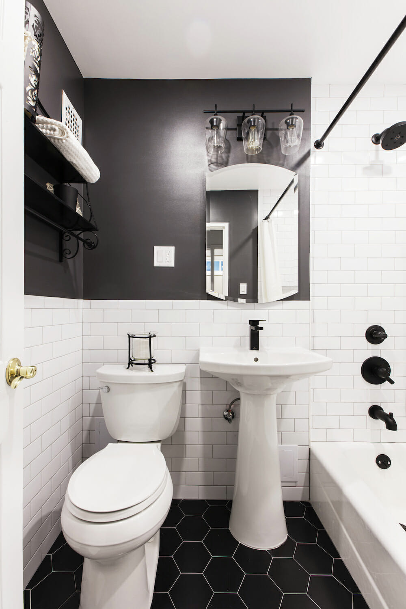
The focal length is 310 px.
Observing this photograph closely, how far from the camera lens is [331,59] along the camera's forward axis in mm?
1612

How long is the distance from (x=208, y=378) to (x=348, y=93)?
71.7 inches

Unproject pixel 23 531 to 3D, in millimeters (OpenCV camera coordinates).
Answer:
(-676, 855, 1161)

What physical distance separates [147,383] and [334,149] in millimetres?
1651

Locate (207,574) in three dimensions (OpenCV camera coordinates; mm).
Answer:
(19, 1098, 1254)

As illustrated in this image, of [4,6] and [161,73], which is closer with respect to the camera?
[4,6]

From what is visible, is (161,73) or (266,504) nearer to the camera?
(266,504)

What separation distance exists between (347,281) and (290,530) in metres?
1.33

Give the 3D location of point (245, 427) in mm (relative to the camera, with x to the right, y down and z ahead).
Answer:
(201, 591, 1479)

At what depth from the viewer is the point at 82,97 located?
1755 millimetres

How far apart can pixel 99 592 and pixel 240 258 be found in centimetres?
152

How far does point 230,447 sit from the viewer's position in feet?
5.73

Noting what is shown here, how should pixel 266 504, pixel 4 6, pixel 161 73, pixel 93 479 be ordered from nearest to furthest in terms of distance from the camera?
pixel 4 6 → pixel 93 479 → pixel 266 504 → pixel 161 73

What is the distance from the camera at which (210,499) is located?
1742 mm

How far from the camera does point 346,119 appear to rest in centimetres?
177

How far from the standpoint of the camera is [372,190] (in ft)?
5.79

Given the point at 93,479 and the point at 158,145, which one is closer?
the point at 93,479

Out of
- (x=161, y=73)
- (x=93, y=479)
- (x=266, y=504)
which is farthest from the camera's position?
(x=161, y=73)

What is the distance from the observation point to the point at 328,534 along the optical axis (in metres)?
1.48

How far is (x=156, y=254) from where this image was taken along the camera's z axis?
1753 millimetres

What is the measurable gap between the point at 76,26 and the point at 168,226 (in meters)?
0.99

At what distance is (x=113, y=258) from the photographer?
177 cm

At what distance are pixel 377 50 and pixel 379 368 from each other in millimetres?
1646
